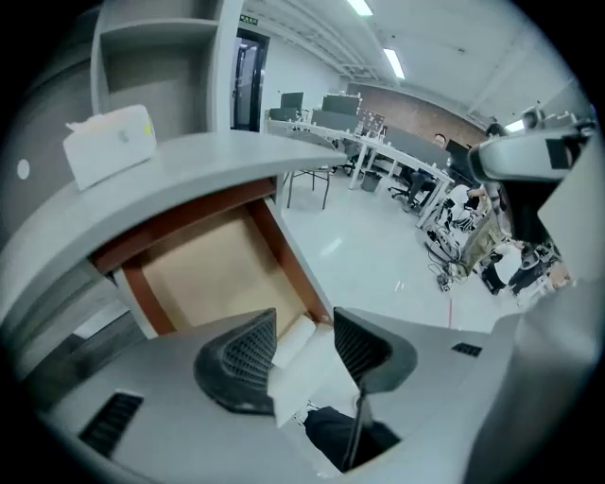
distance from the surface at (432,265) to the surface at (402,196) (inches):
63.0
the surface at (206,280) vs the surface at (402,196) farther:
surface at (402,196)
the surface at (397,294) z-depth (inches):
32.8
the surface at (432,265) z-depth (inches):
41.8
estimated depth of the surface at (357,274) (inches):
36.1
